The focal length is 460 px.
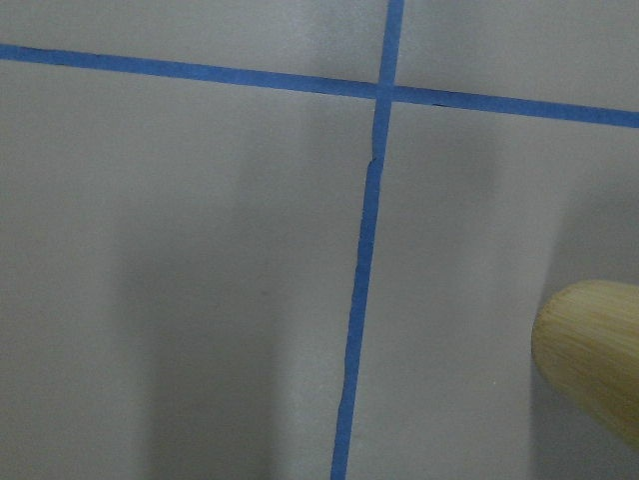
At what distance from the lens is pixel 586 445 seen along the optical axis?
11.98 inches

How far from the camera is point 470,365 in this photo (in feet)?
1.00

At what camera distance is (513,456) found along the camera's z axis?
1.003 ft

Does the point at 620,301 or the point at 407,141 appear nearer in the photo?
the point at 620,301

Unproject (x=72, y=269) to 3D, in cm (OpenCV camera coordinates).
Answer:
(-16.4, 2.0, 30.5)

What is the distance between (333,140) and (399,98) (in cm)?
5.0

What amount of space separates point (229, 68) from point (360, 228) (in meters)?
0.13

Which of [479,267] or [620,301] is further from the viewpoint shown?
[479,267]

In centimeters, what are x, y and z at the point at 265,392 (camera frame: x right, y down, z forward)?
(-3.7, 10.2, 30.7)

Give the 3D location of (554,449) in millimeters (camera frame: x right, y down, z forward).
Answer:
(155, 140, 305)

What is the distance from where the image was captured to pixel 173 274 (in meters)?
0.30

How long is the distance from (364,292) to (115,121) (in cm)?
19.7

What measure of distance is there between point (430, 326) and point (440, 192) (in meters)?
0.09

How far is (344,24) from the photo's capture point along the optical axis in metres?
0.30

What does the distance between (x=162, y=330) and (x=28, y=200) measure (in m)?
0.12

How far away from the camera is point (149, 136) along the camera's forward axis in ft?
0.99

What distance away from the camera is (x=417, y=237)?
0.30 meters

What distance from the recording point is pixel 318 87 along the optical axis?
0.30 metres

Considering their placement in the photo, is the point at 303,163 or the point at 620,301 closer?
the point at 620,301

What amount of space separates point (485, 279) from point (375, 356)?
0.288 feet

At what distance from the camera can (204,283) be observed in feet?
1.00
